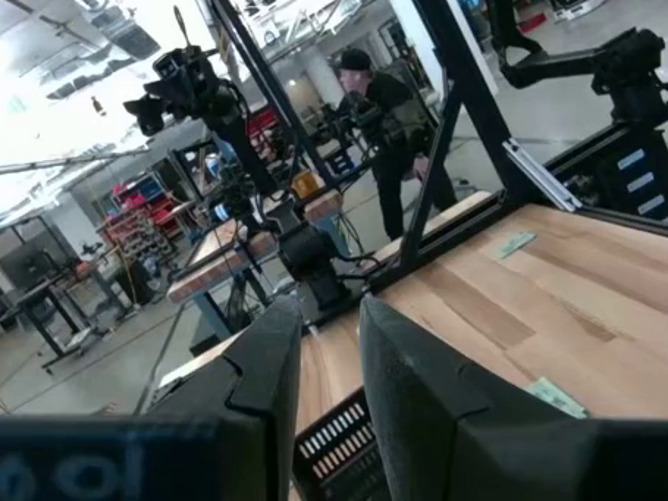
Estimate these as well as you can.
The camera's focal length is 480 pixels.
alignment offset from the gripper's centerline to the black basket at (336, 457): right: 32 mm, down: 301 mm
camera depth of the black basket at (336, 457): 462 mm
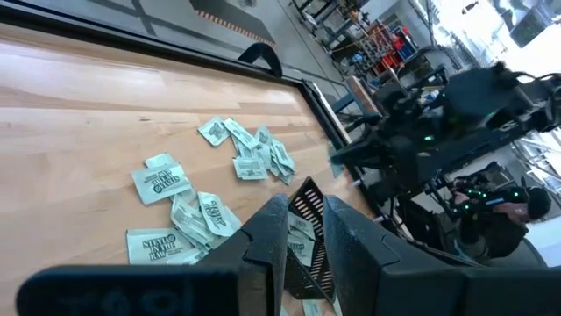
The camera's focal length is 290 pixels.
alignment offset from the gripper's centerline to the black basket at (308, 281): right: 20 mm, down: 185 mm
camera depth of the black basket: 323 mm
